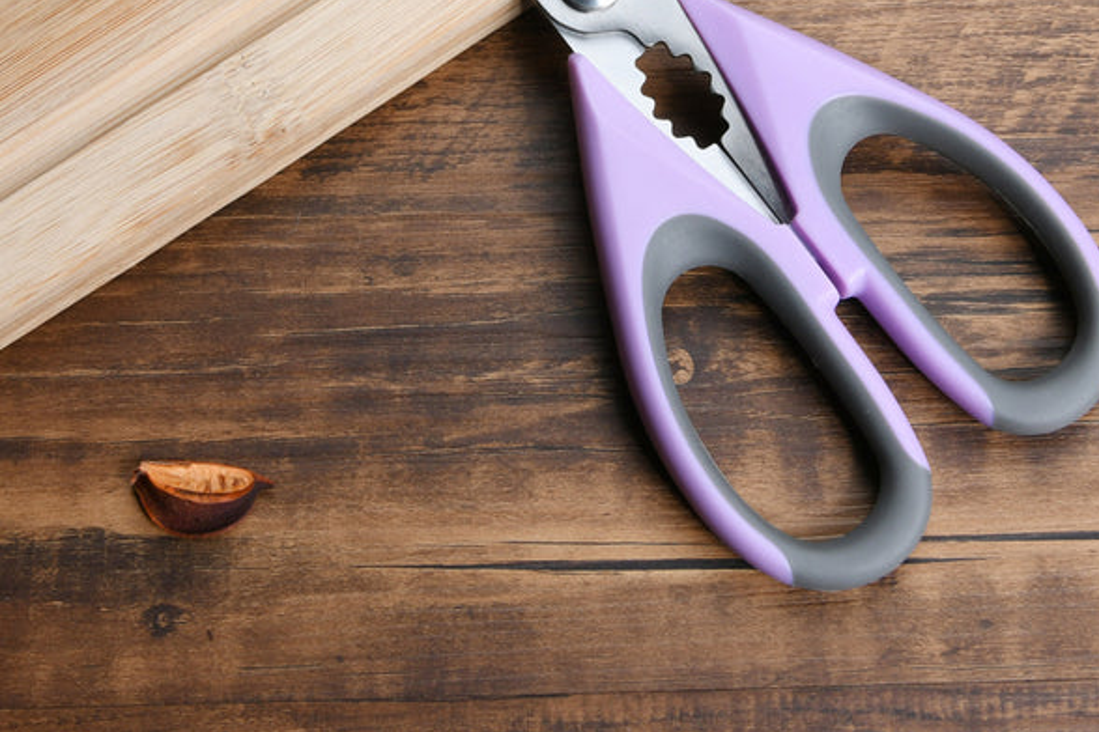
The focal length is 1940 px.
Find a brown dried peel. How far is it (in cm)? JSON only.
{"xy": [195, 493], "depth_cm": 35.8}
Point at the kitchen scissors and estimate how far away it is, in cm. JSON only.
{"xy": [733, 176], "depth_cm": 36.0}
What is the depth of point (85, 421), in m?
0.366
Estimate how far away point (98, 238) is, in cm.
35.7
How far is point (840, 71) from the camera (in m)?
0.361
